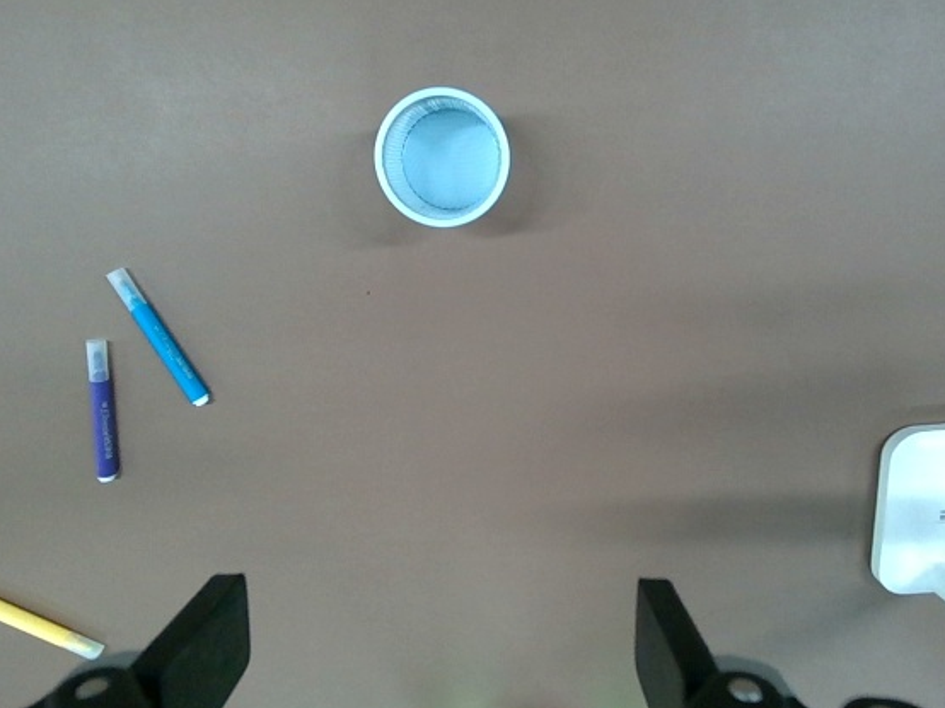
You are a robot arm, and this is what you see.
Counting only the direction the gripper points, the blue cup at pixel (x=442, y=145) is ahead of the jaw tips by 38.1 cm.
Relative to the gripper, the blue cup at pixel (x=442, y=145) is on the left.
